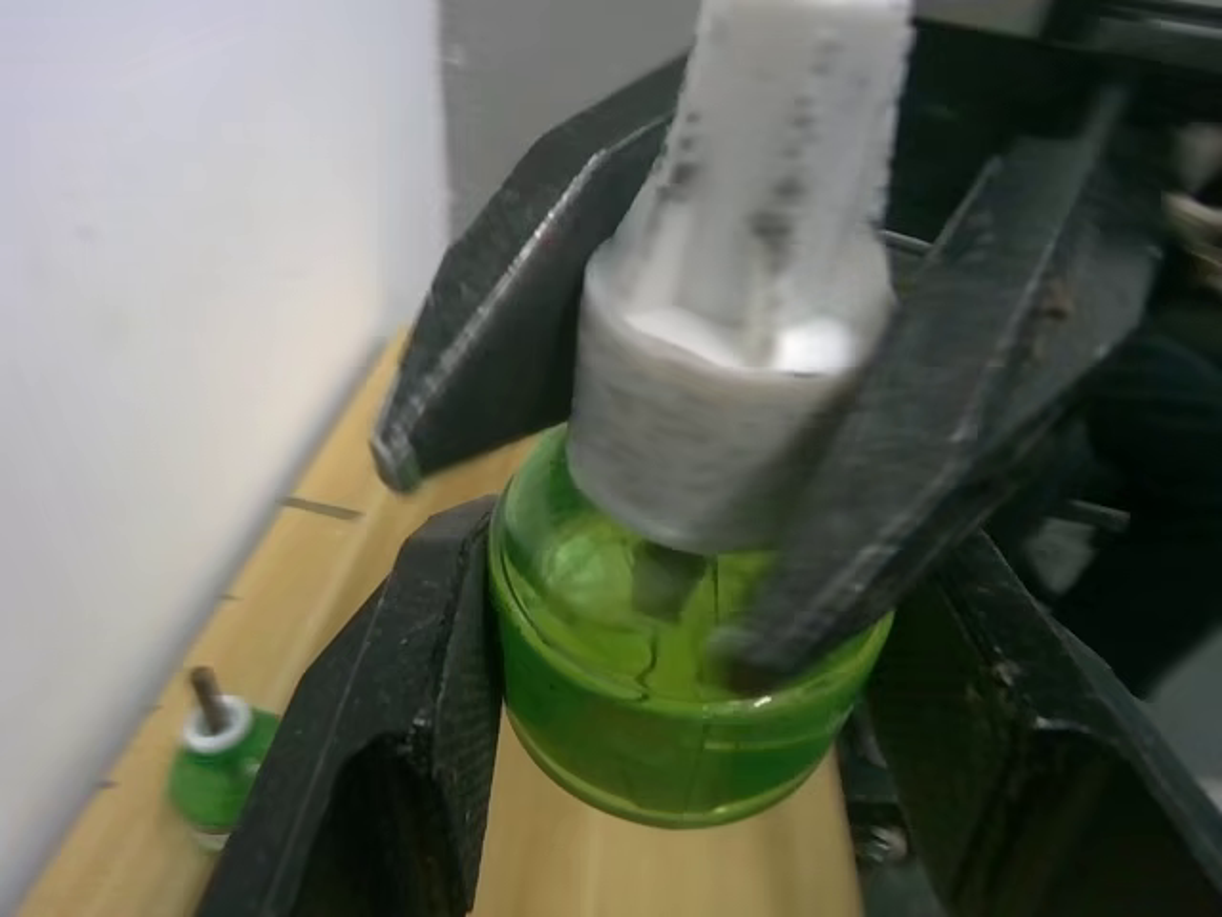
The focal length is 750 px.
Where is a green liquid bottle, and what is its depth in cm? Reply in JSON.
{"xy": [621, 707], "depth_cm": 6.4}
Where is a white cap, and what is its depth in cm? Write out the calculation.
Position in the image: (736, 306)
Opposite edges: (597, 256), (888, 285)
Span in the image = √((888 - 597)² + (285 - 256)²) = 292 px
Real span ≈ 2.3 cm
Depth = focal length × real span / span in the image = 750 × 2.3 / 292 = 5.9 cm
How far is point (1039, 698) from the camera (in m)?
0.059
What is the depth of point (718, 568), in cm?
6.2
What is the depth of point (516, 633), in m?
0.069
